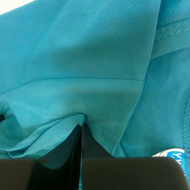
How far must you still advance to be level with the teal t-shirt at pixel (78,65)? about 1.9 cm
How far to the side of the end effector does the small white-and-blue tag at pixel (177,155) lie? 7.1 cm to the right
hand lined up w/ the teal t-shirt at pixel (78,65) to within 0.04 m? nope
